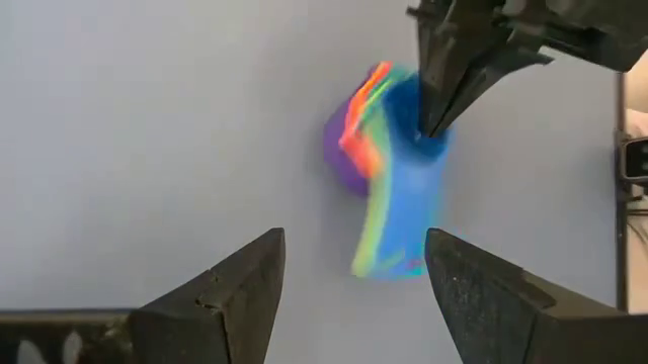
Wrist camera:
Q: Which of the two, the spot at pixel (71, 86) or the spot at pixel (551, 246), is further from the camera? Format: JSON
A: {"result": "spot at pixel (551, 246)"}
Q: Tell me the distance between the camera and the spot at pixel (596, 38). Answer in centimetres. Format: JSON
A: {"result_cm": 14.1}
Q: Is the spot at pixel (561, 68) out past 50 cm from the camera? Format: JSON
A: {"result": false}
